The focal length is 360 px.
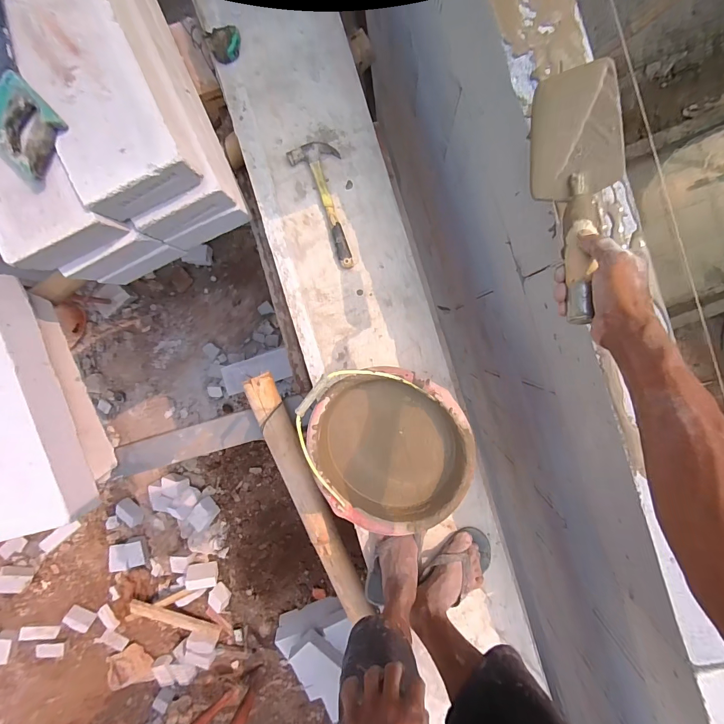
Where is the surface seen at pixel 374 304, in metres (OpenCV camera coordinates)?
(0.029, -0.127, 0.808)

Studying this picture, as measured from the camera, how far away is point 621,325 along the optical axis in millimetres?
328

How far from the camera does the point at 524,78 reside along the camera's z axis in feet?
1.56

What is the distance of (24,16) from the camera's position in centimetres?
57.6

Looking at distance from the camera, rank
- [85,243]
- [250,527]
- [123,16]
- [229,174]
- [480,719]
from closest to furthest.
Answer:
1. [480,719]
2. [123,16]
3. [85,243]
4. [229,174]
5. [250,527]

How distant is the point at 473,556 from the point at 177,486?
2.20m

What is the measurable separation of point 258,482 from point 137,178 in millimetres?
2037

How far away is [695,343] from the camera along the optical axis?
2.19 meters

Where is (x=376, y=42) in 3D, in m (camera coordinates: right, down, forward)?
(0.043, -0.985, 1.124)

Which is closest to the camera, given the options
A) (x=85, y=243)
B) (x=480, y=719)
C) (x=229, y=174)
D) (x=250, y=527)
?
(x=480, y=719)

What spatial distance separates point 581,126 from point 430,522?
596mm

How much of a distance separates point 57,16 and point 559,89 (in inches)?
30.02

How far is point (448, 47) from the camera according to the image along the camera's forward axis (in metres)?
0.64

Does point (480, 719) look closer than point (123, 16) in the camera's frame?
Yes

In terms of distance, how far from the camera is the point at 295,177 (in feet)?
2.62

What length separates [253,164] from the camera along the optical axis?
79.6cm

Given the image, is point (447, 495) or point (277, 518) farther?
point (277, 518)

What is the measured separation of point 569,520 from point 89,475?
3.775 feet

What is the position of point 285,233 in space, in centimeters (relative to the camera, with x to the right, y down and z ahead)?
(-17.1, -28.6, 81.1)

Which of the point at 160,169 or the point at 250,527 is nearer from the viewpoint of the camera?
the point at 160,169

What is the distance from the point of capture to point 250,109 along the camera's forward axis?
0.78m

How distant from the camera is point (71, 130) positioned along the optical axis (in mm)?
606

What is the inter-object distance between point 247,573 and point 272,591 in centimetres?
19.2
